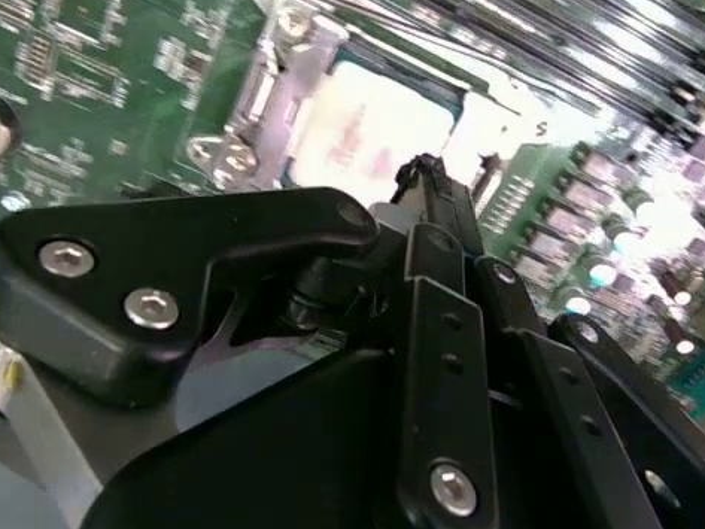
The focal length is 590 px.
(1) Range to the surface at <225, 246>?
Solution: 9.2 centimetres
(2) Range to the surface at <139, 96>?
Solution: 18.8 centimetres
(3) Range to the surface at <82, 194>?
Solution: 20.8 centimetres
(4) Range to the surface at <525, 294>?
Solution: 12.4 centimetres
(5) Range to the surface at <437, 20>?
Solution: 16.8 centimetres
